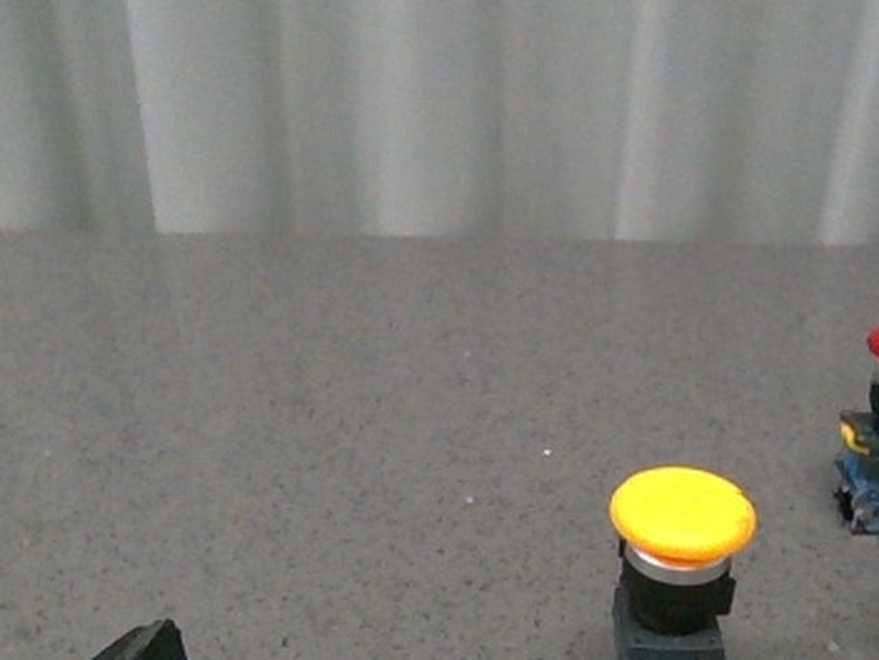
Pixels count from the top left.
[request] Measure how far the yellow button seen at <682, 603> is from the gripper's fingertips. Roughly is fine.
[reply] roughly 17 centimeters
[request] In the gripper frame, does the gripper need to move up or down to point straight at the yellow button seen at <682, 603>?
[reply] down
